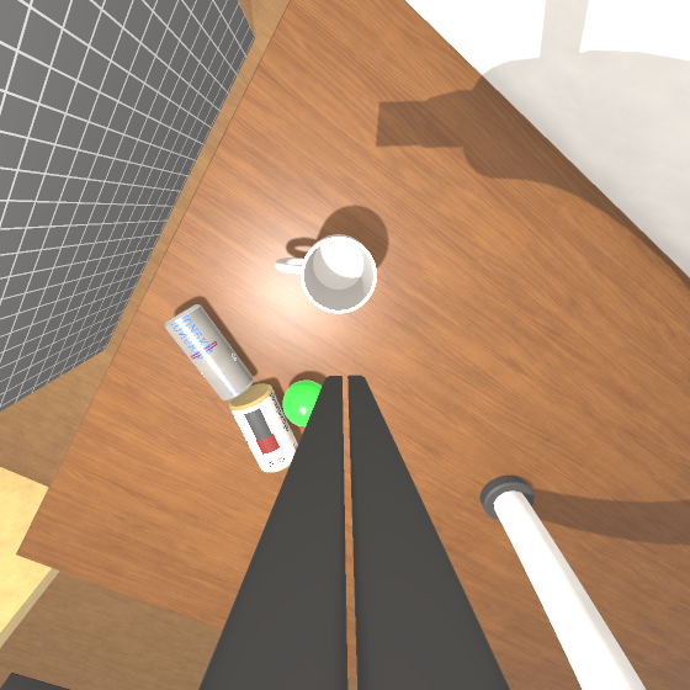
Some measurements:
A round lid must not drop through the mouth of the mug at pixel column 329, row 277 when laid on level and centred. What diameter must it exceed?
76 millimeters.
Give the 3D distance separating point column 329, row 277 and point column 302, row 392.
162 millimeters.
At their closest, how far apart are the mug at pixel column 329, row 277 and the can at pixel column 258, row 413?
160 millimeters.
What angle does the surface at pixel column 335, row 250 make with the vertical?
90 deg.
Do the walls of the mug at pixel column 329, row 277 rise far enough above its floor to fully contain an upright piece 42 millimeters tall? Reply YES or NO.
YES.
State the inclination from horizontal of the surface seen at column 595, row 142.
90 deg.
